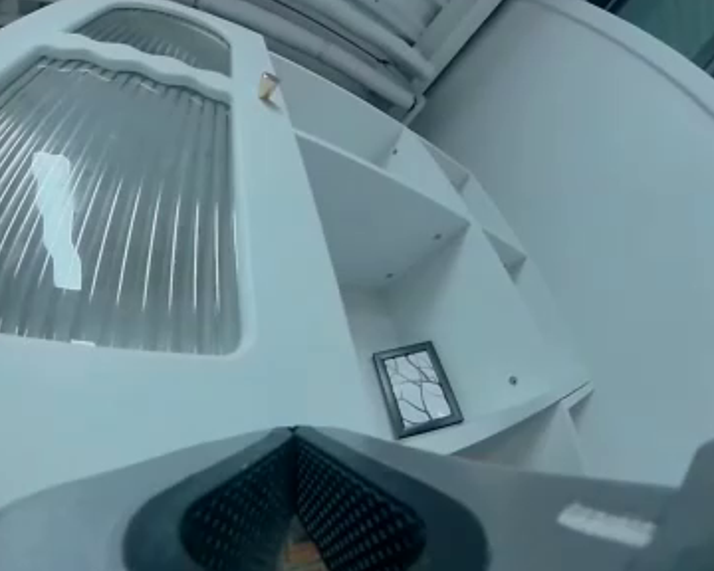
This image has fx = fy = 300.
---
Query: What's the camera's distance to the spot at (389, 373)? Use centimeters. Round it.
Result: 52 centimeters.
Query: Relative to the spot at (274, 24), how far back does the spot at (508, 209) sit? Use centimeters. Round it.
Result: 29 centimeters.
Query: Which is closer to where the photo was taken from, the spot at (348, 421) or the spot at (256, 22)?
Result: The spot at (348, 421).
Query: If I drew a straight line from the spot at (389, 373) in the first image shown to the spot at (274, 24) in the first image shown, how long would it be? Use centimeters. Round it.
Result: 117 centimeters.
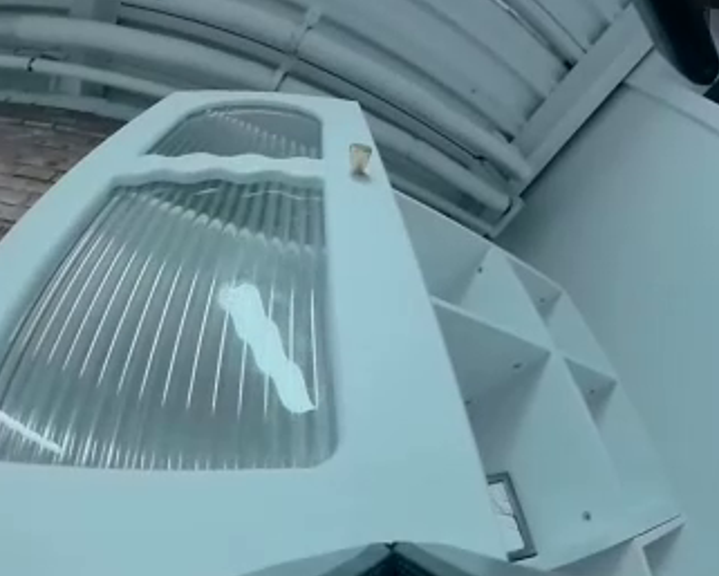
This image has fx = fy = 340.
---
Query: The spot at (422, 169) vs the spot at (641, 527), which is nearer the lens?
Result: The spot at (641, 527).
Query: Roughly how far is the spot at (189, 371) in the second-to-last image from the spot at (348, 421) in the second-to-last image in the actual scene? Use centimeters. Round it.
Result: 7 centimeters.
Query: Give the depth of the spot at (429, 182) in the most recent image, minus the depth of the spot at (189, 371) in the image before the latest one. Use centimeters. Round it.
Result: 126 centimeters.
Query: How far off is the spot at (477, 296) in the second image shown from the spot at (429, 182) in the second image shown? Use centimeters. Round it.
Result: 76 centimeters.
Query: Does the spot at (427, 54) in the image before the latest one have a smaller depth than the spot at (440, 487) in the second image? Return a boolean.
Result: False
